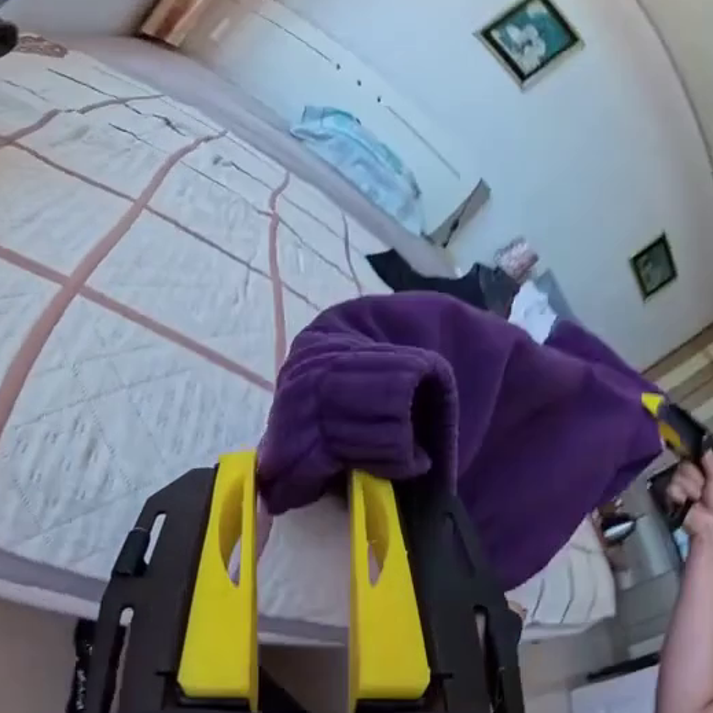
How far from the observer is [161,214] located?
414mm

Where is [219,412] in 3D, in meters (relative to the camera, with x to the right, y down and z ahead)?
(-0.102, 0.040, 0.276)

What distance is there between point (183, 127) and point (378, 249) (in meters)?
0.605

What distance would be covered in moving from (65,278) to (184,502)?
25.4cm

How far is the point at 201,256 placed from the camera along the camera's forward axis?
1.340 feet

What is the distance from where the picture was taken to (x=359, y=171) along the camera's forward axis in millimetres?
1884

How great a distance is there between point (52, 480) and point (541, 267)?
333.0cm

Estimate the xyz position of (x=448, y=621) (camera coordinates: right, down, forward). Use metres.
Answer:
(0.021, 0.051, 0.065)

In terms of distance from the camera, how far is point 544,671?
5.230 ft

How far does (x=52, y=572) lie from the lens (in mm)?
164

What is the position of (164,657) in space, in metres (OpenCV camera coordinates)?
(-0.033, 0.052, 0.048)

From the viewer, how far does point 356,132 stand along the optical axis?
1957mm

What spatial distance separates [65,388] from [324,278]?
475 mm

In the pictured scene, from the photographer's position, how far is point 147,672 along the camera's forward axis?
0.044 m

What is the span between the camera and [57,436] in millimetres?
181

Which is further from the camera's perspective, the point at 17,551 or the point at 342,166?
the point at 342,166

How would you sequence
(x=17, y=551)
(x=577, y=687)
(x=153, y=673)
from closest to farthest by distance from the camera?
(x=153, y=673) → (x=17, y=551) → (x=577, y=687)

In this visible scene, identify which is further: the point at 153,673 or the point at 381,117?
the point at 381,117

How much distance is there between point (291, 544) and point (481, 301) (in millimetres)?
936

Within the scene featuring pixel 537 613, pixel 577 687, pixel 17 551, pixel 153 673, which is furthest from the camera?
pixel 577 687

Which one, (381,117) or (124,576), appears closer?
(124,576)

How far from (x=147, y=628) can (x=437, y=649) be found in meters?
0.057

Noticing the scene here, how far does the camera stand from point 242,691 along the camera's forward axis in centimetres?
4.6
